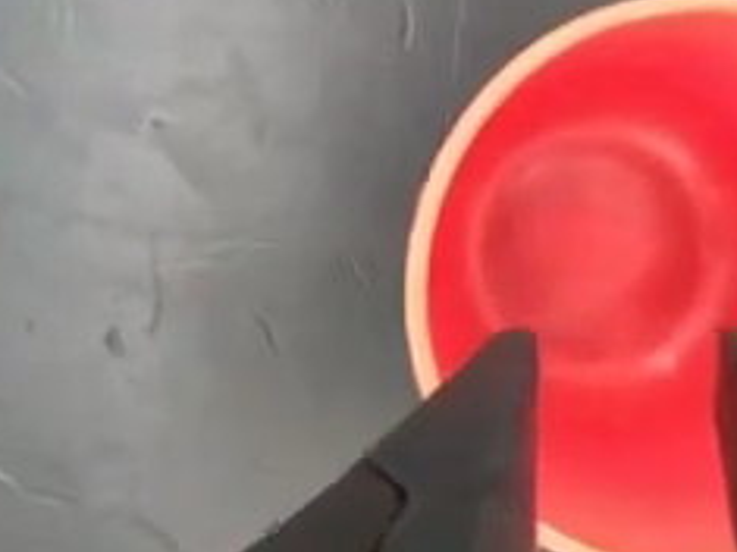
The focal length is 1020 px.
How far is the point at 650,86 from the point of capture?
177mm

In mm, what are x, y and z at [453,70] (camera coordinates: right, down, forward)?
(20, -47, 231)

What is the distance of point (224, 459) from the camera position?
0.240 m

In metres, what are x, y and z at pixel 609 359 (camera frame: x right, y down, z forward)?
(0.049, 0.017, 0.202)

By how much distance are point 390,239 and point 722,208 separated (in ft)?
0.255

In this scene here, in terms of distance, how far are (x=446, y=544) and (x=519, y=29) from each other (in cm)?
18.4

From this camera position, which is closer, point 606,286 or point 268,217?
point 606,286

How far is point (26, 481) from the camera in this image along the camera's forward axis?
24.0 cm

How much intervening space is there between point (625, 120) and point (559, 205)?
2.2cm

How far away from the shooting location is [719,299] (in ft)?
0.638

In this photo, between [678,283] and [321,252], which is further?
[321,252]

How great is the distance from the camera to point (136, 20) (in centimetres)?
22.9

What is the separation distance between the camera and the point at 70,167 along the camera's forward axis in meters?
0.233

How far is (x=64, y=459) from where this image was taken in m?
0.240

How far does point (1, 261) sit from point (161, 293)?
0.034 metres

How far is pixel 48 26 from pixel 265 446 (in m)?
0.104

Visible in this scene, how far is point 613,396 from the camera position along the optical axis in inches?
7.88

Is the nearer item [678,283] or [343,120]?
[678,283]

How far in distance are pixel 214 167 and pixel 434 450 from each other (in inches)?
6.48

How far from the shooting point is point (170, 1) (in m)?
0.229

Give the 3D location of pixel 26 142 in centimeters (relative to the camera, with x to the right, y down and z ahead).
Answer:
(-7.2, -2.9, 23.2)
